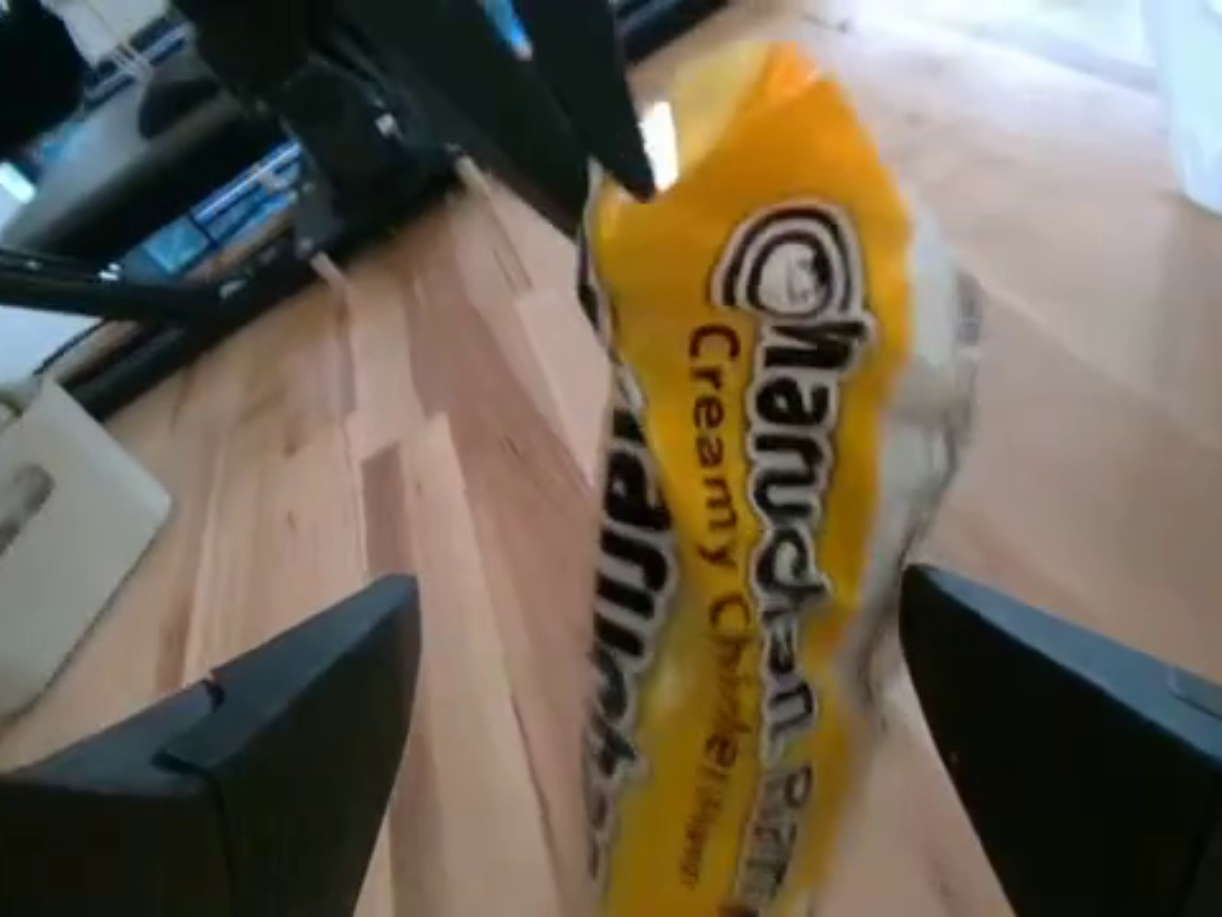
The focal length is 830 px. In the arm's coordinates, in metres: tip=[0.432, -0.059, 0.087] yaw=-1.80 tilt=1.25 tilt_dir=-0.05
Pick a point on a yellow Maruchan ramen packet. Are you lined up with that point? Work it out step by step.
Yellow Maruchan ramen packet: at (780, 306)
Where the gripper would land if it went straight down: (669, 600)
Gap right in the picture: about 0.027 m
Gap up in the picture: about 0.001 m
Picture right, in the arm's axes = (cos(yaw), sin(yaw)) = (cos(-1.80), sin(-1.80)) = (-0.227, -0.974)
Picture up, in the arm's axes = (-sin(yaw), cos(yaw)) = (0.974, -0.227)
Move = gap right * picture right + gap up * picture up = 0.027 * (-0.227, -0.974) + 0.001 * (0.974, -0.227) = (-0.005, -0.027) m
New position = tip + move = (0.432, -0.059) + (-0.005, -0.027) = (0.427, -0.086) m
Distance to move = sqrt((-0.005)^2 + (-0.027)^2) = 0.027 m
Lined up (within 0.02 m)? 0.027 >= 0.02, so no
